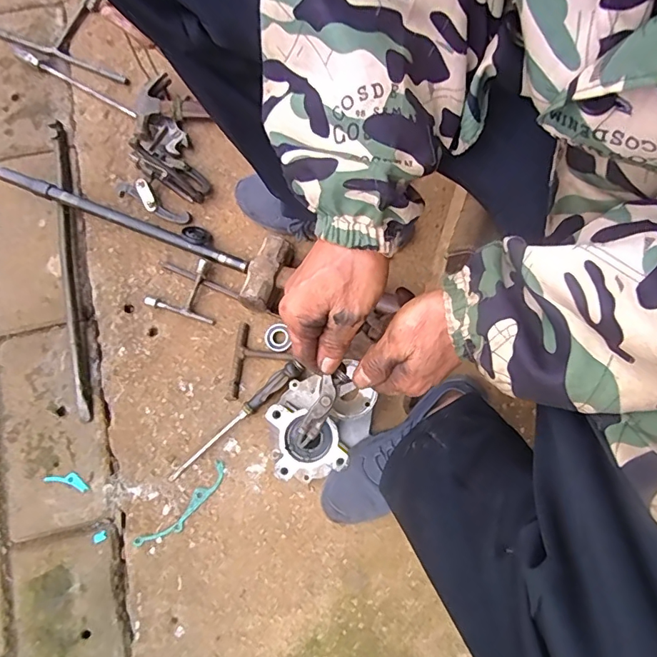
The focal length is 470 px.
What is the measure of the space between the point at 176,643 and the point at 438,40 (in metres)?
0.743

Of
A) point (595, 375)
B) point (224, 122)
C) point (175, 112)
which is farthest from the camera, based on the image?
point (175, 112)

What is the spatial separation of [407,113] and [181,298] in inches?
22.13

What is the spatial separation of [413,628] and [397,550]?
0.328ft

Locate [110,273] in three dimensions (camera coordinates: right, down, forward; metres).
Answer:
(-0.341, -0.085, 0.801)

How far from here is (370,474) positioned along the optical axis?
602 millimetres

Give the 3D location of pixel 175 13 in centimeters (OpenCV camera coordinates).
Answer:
(-11.0, -23.3, 37.4)

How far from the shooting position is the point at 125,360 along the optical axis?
75.7 centimetres

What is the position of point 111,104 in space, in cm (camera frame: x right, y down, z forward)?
(-37.5, -39.4, 89.9)

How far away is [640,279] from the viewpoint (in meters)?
0.241

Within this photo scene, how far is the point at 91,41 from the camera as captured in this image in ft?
3.163

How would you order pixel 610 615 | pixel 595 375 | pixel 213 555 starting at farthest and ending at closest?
pixel 213 555 > pixel 595 375 > pixel 610 615

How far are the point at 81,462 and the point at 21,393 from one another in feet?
0.471

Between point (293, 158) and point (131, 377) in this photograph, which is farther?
point (131, 377)

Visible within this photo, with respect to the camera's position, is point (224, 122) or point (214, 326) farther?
point (214, 326)

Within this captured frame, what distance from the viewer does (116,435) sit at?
728 mm

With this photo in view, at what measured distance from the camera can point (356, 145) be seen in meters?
0.313

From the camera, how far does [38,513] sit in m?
0.712

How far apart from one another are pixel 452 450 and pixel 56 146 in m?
0.850

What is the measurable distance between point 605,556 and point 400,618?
0.490m

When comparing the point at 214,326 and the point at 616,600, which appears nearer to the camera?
the point at 616,600

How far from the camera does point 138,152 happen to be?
756mm

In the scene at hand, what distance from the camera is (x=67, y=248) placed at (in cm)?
82.3
